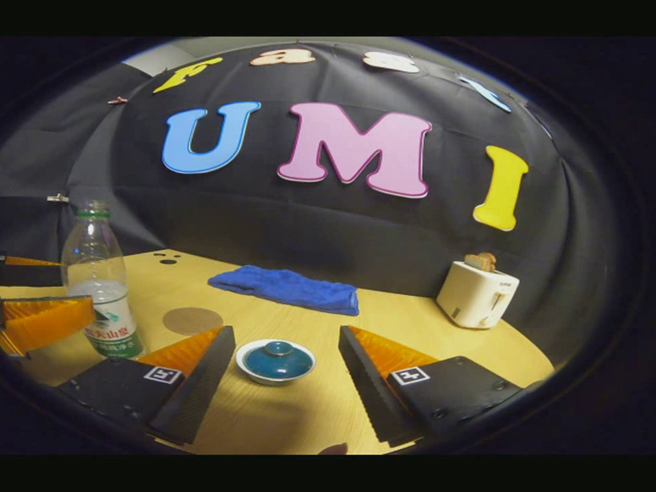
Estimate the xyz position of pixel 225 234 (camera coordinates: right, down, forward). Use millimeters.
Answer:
(-278, -42, 522)

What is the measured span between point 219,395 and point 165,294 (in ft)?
0.864

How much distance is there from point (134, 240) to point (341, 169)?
73.6 centimetres

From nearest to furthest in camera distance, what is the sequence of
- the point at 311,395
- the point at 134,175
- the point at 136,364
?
1. the point at 136,364
2. the point at 311,395
3. the point at 134,175

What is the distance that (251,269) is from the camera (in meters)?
0.497

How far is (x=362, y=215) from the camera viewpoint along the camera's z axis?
495 millimetres

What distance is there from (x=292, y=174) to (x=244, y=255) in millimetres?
280

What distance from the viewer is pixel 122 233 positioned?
442 millimetres

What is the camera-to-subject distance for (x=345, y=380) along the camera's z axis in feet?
0.634

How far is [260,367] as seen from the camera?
151 millimetres

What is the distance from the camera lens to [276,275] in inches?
19.58

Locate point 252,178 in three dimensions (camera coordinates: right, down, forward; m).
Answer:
(-0.182, -0.201, 0.474)

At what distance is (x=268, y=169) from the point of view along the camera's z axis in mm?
468

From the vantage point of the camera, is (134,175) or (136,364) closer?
(136,364)

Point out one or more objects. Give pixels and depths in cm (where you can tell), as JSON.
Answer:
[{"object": "teacup", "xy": [275, 361], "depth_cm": 15.9}, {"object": "table", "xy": [274, 417]}, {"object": "round brown coaster", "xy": [192, 320], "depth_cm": 23.6}, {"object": "white toaster", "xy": [475, 294]}, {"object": "folded blue towel", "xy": [288, 287], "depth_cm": 46.3}]

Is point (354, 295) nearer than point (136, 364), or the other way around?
point (136, 364)

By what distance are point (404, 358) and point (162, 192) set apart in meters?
0.746

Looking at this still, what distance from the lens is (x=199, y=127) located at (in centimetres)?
42.2
